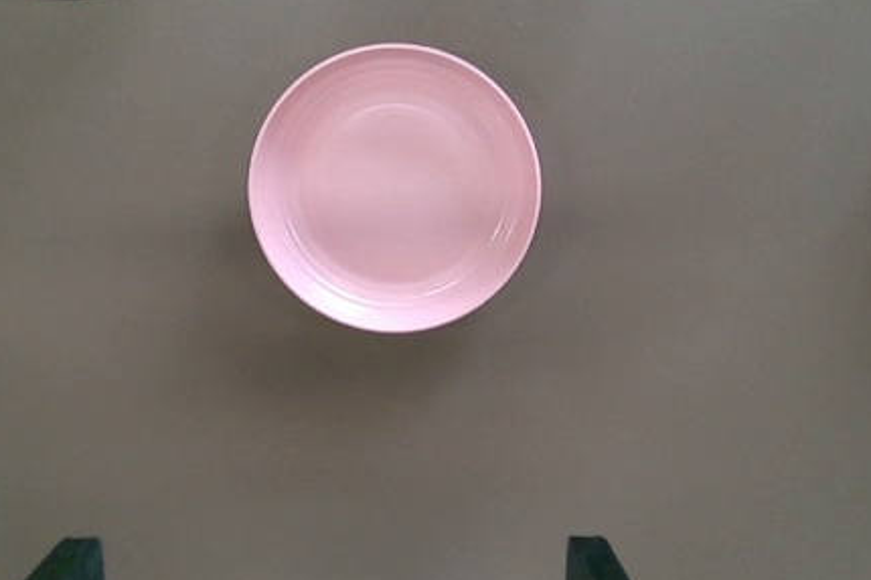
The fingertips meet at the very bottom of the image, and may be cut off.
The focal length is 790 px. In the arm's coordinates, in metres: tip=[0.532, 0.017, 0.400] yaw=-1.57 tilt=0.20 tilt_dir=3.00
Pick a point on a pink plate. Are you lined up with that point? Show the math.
Pink plate: pixel (396, 187)
Spot straight below the gripper: (388, 183)
Offset right in the image ≈ 0.005 m
Offset up in the image ≈ -0.003 m
Image right, in the arm's axes = (cos(yaw), sin(yaw)) = (cos(-1.57), sin(-1.57)) = (0.001, -1.000)
Image up, in the arm's axes = (-sin(yaw), cos(yaw)) = (1.000, 0.001)
Move = offset right * image right + offset up * image up = 0.005 * (0.001, -1.000) + (-0.003) * (1.000, 0.001) = (-0.003, -0.005) m
Target = tip + move = (0.532, 0.017) + (-0.003, -0.005) = (0.529, 0.012) m
Distance to move = sqrt((-0.003)^2 + (-0.005)^2) = 0.006 m
Lined up (within 0.02 m)? 0.006 < 0.02, so yes
